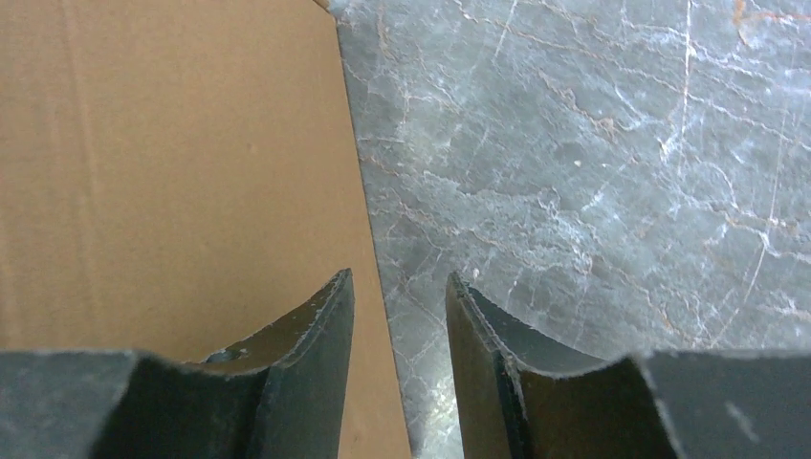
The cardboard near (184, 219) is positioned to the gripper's left.
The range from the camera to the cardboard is 102 mm.
